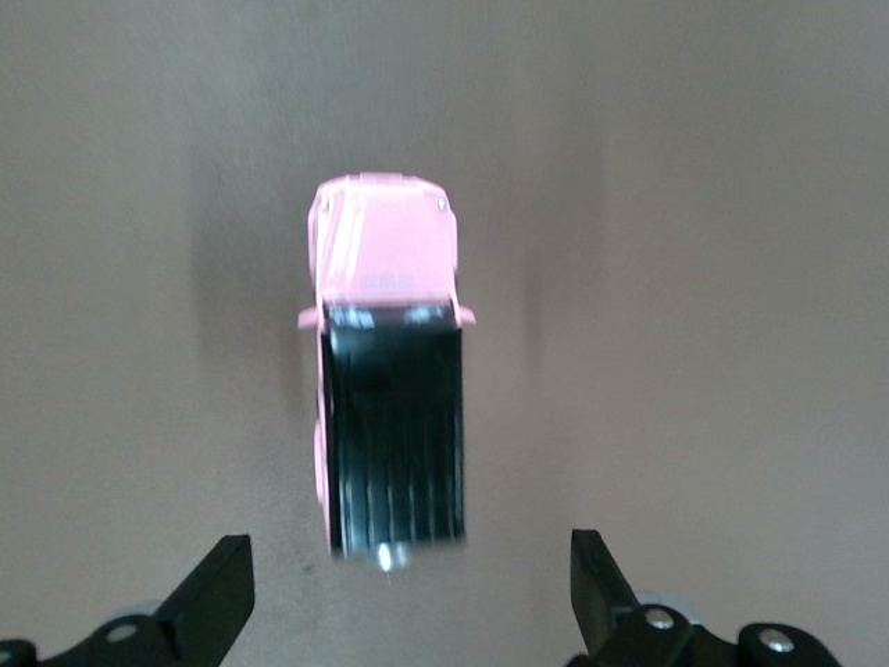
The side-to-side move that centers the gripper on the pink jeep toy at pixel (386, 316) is 0.5 cm to the left.
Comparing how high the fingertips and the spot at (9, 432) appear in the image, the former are lower.
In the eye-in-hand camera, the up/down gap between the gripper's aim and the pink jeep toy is 7.0 cm up.
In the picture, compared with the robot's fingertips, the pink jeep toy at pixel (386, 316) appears higher.
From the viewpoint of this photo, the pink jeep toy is 13.6 cm away.
